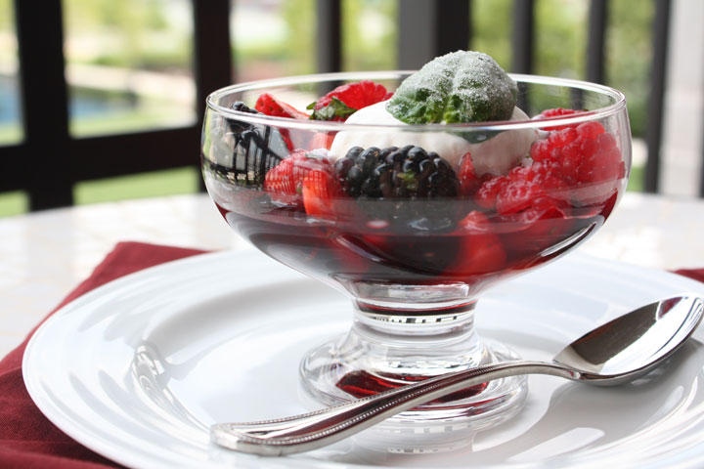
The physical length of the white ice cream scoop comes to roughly 2 inches.
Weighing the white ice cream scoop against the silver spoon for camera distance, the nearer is the white ice cream scoop.
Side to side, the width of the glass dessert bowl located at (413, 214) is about 4 inches.
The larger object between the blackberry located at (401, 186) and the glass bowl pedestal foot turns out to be the glass bowl pedestal foot.
